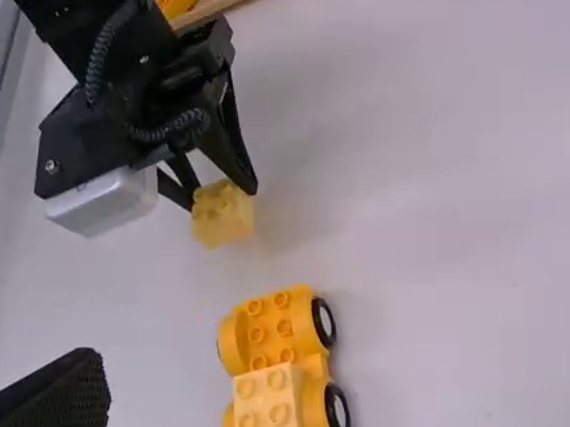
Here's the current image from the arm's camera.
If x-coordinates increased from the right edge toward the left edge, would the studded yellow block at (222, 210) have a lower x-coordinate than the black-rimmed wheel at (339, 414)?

no

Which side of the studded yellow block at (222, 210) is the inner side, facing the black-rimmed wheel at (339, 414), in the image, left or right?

right

